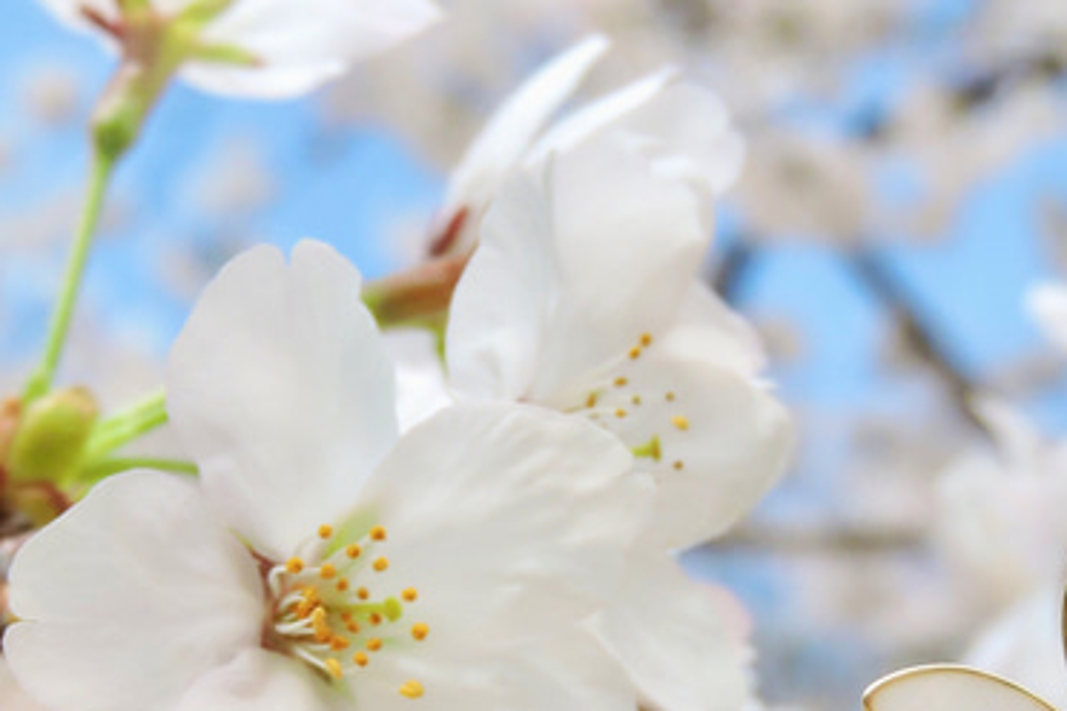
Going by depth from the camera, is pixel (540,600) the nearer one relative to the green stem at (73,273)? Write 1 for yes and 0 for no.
1
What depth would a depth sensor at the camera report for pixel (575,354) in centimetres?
11.6 centimeters
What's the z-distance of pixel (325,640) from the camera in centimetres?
10.9 centimeters
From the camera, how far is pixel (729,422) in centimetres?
12.4 centimeters
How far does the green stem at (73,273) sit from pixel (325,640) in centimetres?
3.1 centimeters
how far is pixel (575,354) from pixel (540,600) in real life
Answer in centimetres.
1.4 centimeters
